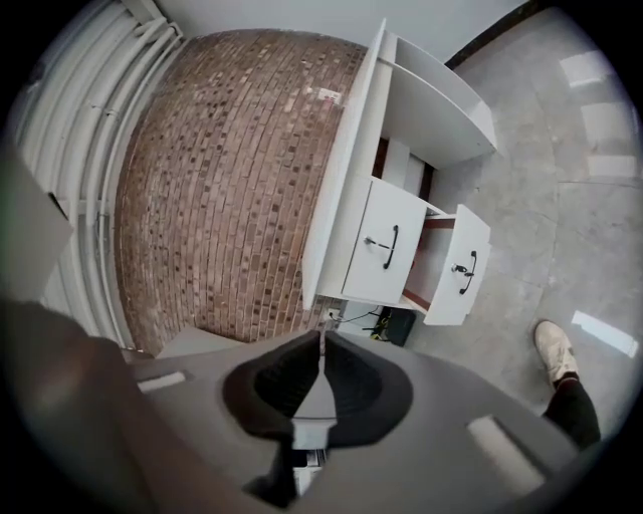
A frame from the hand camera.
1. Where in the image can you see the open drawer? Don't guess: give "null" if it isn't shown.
column 460, row 267
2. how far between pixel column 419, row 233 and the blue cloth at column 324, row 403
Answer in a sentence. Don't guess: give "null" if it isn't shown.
null
